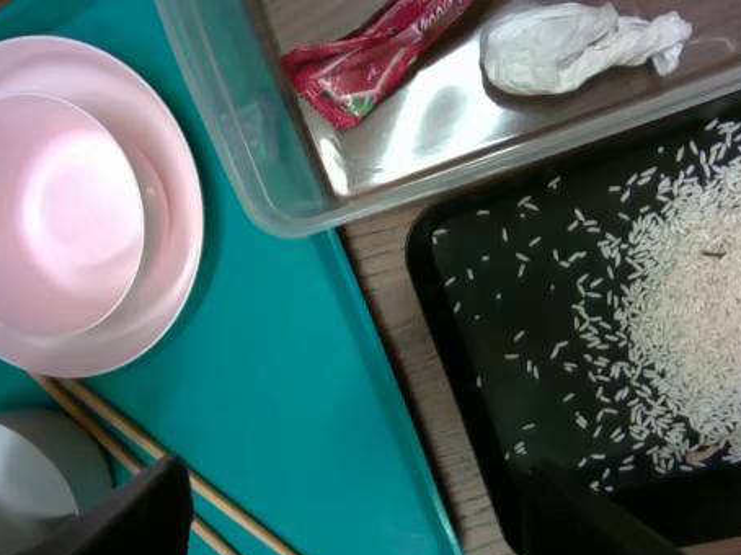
[INFO] forward reach from the jaw tips to the red wrapper located at (x=346, y=72): 20.6 centimeters
[INFO] left/right shift for the red wrapper located at (x=346, y=72): 0.5 centimeters left
[INFO] lateral move to align with the black tray located at (x=723, y=500): 18.0 centimeters right
[INFO] vertical aim offset for the black tray located at (x=723, y=500), gripper frame: 12.8 centimeters down
[INFO] fingertip advance needed to reach the chopstick located at (x=53, y=389): 19.8 centimeters
[INFO] the black tray located at (x=723, y=500) z distance from camera: 25.6 centimeters
[INFO] Vertical fingertip aim correction toward the red wrapper located at (x=346, y=72) (wrist cam): up
[INFO] the small white bowl located at (x=38, y=217) distance from fingertips: 29.3 centimeters
